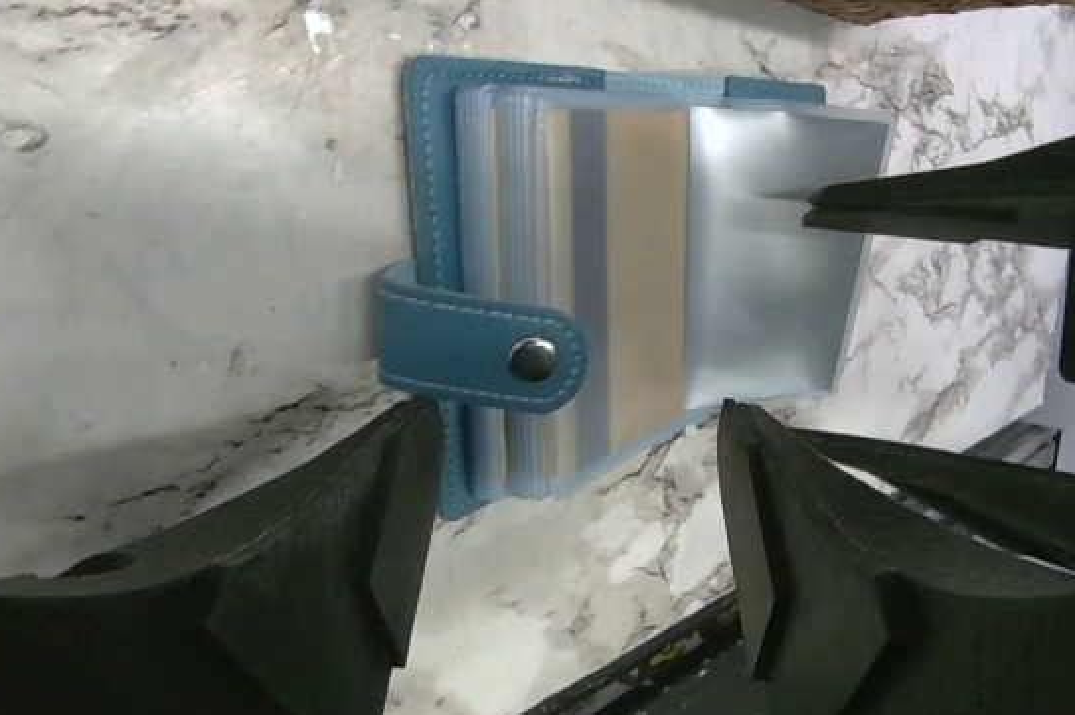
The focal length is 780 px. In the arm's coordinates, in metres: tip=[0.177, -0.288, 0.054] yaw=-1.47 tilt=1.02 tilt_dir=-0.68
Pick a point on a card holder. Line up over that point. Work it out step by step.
Card holder: pixel (451, 342)
Spot straight below the gripper: (552, 413)
Offset right in the picture: about -0.013 m
Offset up in the picture: about 0.014 m
Picture right, in the arm's axes = (cos(yaw), sin(yaw)) = (cos(-1.47), sin(-1.47)) = (0.101, -0.995)
Picture up, in the arm's axes = (-sin(yaw), cos(yaw)) = (0.995, 0.101)
Move = offset right * picture right + offset up * picture up = -0.013 * (0.101, -0.995) + 0.014 * (0.995, 0.101) = (0.013, 0.014) m
Target = tip + move = (0.177, -0.288) + (0.013, 0.014) = (0.190, -0.274) m
Length of the move = sqrt(0.013^2 + 0.014^2) = 0.019 m
Already lined up (within 0.02 m)? 0.019 < 0.02, so yes
